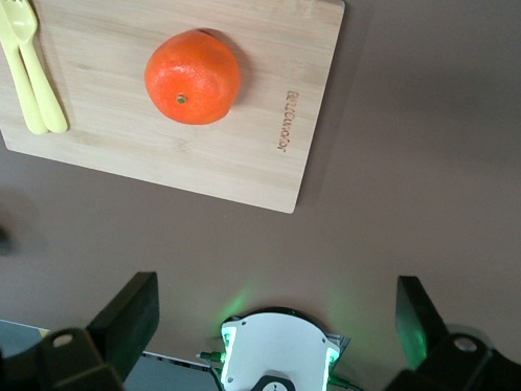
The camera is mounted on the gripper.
If the left side of the image is trimmed away right up to the gripper, is the orange at (191, 73) removed?
Answer: yes
From the camera's view, which side of the gripper, left or right, is opposite the side the yellow plastic fork at (20, 13) is on?
Answer: right
Which direction, right or left in the image, do you nudge the orange at (191, 73) to move it nearer the yellow plastic fork at (20, 13)?
Answer: left
